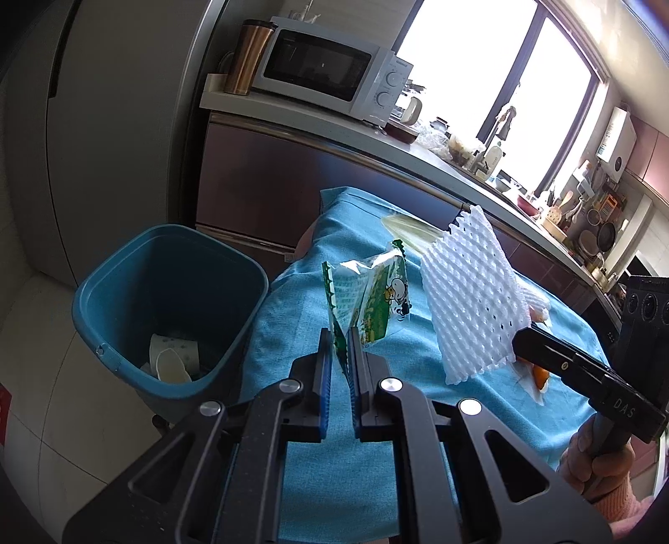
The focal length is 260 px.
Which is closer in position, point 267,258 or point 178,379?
point 178,379

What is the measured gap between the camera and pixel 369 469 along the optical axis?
5.02 inches

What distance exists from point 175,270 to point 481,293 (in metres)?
0.361

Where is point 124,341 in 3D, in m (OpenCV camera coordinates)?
(-0.293, 0.098, 0.253)

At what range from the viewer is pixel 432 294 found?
202 millimetres

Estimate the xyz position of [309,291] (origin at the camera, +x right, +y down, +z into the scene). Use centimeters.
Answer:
(-2.5, 1.8, 22.6)

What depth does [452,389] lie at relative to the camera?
199 millimetres

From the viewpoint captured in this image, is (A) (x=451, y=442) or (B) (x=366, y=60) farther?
(B) (x=366, y=60)

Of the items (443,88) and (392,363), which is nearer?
(392,363)

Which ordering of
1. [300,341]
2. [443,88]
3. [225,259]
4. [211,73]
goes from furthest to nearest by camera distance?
[443,88]
[211,73]
[225,259]
[300,341]

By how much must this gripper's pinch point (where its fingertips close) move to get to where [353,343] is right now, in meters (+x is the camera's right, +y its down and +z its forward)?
(0.007, -0.004, -0.025)

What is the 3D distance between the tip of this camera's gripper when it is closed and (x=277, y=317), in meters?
0.085

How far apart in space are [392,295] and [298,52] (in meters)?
0.751

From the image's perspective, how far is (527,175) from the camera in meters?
1.317

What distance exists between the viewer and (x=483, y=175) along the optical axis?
1.102 metres

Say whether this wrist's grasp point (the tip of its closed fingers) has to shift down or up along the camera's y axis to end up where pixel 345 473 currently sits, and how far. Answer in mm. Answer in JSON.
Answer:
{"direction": "down", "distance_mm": 89}

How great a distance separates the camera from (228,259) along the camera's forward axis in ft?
0.994

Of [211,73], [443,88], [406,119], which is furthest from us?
[443,88]

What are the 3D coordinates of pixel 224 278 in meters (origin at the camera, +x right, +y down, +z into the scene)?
(-0.147, 0.011, 0.314)

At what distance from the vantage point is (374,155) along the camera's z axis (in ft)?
1.910

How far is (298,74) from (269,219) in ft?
1.449

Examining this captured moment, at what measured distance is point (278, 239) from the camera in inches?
28.12

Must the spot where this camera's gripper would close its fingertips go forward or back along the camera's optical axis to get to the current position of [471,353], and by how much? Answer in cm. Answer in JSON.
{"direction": "forward", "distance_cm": 2.3}

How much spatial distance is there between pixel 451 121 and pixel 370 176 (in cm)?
83.9

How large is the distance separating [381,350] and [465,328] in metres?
0.072

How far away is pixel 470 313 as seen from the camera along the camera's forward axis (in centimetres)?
16.3

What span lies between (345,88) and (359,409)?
0.769 meters
